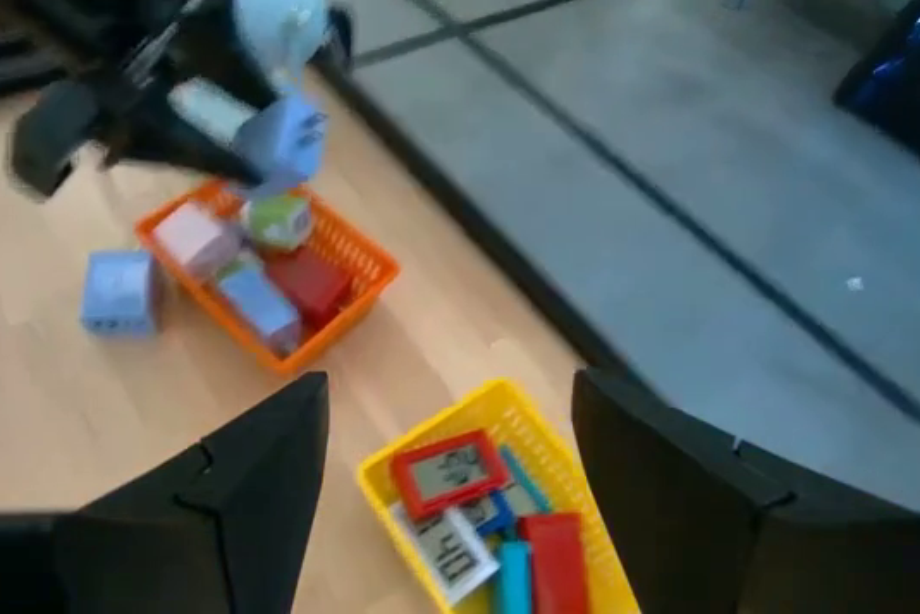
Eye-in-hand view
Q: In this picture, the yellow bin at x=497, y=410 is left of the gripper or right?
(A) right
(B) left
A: (A)
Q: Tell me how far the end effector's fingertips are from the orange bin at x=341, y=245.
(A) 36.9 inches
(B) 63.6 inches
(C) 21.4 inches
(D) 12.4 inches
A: (D)
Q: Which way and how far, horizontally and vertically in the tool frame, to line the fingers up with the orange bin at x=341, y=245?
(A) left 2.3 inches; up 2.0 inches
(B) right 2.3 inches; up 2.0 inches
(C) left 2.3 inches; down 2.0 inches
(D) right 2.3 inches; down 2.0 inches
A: (C)
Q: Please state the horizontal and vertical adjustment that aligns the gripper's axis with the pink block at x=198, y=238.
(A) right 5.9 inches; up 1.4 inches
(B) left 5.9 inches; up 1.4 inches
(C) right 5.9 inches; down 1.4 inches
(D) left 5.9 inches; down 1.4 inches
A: (D)
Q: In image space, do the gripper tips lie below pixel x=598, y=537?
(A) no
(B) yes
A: (A)
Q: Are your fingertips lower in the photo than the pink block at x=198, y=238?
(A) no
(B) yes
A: (B)
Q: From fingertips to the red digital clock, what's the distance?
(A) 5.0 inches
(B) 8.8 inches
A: (B)
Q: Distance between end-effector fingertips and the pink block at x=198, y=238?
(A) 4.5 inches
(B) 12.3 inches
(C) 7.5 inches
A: (B)
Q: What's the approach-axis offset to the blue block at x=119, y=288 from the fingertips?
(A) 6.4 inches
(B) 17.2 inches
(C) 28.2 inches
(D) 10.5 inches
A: (D)
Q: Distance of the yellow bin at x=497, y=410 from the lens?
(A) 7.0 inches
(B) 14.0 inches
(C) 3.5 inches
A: (B)
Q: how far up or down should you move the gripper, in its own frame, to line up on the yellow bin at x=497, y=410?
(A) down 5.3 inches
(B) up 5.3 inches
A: (A)
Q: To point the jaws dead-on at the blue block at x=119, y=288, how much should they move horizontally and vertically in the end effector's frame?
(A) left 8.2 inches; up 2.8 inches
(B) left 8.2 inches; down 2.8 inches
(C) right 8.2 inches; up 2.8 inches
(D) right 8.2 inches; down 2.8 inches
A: (B)
